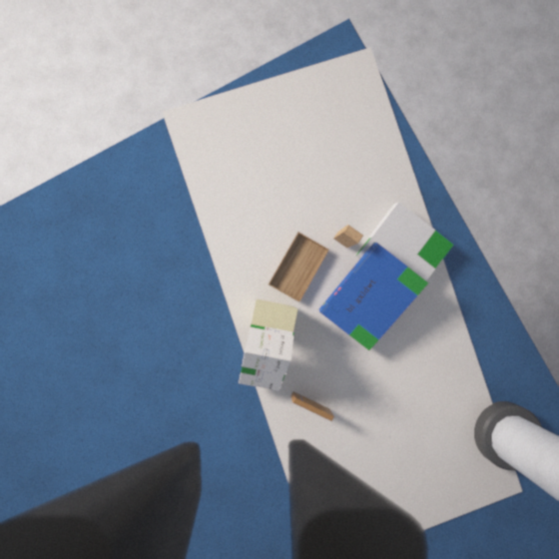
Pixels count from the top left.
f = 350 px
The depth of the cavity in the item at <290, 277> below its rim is 0.8 centimetres.
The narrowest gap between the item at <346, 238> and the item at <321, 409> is 21.4 centimetres.
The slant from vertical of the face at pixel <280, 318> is 90 deg.
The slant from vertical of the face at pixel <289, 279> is 90 deg.
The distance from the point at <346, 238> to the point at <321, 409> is 22.9 centimetres.
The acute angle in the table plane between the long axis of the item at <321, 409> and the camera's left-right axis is 26 deg.
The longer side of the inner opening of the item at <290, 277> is 8.1 centimetres.
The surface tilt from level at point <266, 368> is 47 deg.
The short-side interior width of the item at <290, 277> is 4.7 centimetres.
